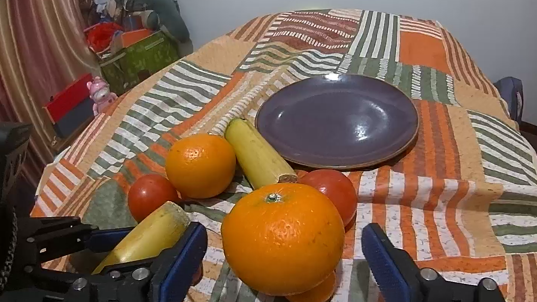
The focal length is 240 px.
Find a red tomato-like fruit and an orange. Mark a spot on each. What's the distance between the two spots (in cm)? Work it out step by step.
Red tomato-like fruit: at (332, 183), depth: about 15.5 cm
Orange: at (200, 163), depth: about 18.6 cm
Difference in the image plane: about 10.3 cm
Depth difference = 18.6 - 15.5 = 3.1 cm
Total distance = sqrt(difference in the image plane^2 + depth difference^2) = sqrt(10.3^2 + 3.1^2) = 10.8 cm
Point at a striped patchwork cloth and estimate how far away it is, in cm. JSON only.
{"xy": [469, 202], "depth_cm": 15.7}
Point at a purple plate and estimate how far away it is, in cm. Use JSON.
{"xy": [332, 120], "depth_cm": 27.2}
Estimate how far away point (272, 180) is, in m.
0.177
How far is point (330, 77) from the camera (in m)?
0.326
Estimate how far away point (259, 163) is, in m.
0.193
